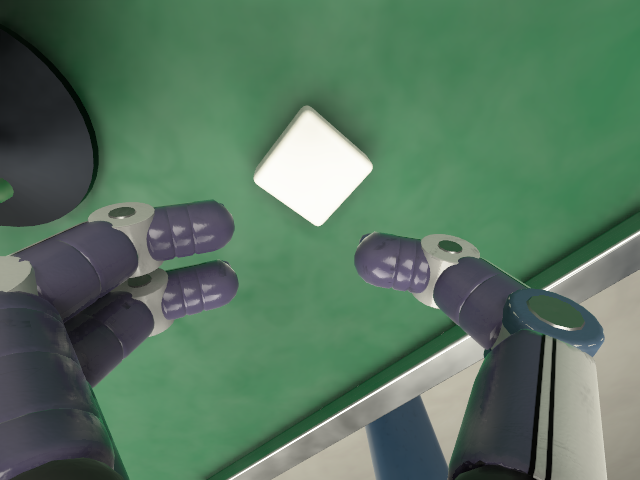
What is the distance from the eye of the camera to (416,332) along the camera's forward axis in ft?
0.920

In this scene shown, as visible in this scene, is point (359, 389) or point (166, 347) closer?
point (166, 347)

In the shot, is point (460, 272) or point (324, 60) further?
point (324, 60)

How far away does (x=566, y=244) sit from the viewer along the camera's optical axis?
9.67 inches

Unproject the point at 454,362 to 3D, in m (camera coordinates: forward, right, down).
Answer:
(0.276, 0.113, 0.103)

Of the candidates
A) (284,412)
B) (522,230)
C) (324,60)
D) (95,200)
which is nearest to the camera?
(324,60)

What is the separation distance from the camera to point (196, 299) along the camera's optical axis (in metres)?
0.105

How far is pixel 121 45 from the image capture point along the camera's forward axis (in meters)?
0.161

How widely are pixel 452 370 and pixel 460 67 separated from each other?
9.15 inches

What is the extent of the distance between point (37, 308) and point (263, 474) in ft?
1.200

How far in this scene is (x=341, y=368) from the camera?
0.296 m

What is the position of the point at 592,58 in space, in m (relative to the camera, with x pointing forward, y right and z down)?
(0.182, 0.150, -0.100)

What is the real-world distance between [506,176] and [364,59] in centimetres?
11.8

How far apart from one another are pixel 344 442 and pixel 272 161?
207.7cm

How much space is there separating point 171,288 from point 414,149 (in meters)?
0.158

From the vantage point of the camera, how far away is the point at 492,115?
0.633ft

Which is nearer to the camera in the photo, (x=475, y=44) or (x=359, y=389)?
(x=475, y=44)

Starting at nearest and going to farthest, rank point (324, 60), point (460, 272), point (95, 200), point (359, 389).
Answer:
point (460, 272)
point (324, 60)
point (95, 200)
point (359, 389)

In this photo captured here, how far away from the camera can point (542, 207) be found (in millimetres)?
228

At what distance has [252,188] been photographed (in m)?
0.203

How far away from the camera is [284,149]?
17.3 centimetres

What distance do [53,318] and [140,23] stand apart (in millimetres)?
156

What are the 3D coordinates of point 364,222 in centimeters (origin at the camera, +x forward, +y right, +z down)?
(22.2, 3.0, -1.2)
